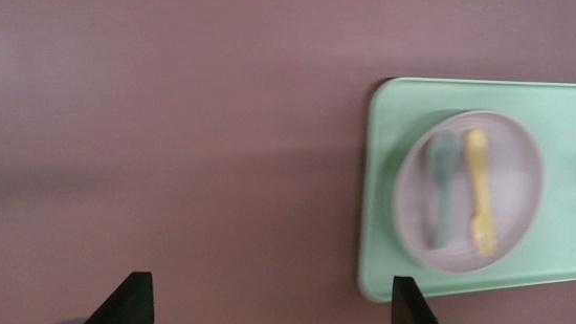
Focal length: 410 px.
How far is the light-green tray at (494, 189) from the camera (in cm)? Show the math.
True span ≈ 26.4 cm
Opposite edges: (491, 288), (499, 82)
Span in the image = √((499 - 491)² + (288 - 82)²) = 206 px
Distance = focal length × true span / span in the image = 410 × 26.4 / 206 = 52.5 cm
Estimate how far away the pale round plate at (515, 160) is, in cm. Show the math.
True span ≈ 19.4 cm
Opposite edges: (468, 112), (468, 272)
Span in the image = 272 - 112 = 160 px
Distance = focal length × true span / span in the image = 410 × 19.4 / 160 = 49.7 cm
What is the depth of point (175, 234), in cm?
42.2
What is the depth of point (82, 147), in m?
0.39
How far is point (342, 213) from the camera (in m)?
0.46
